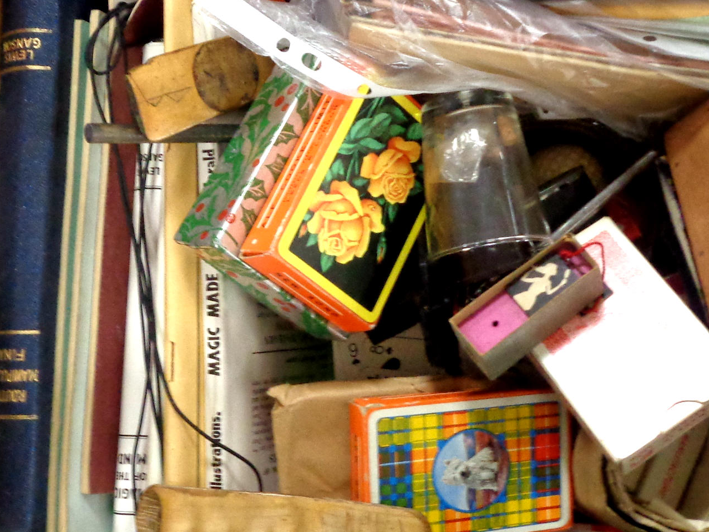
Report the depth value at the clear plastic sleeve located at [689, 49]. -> 452 mm
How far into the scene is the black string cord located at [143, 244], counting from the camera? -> 509 mm
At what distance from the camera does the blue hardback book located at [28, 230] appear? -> 493 mm
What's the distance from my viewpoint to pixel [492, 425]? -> 476 mm
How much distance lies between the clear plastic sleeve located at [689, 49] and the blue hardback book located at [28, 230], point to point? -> 273 mm
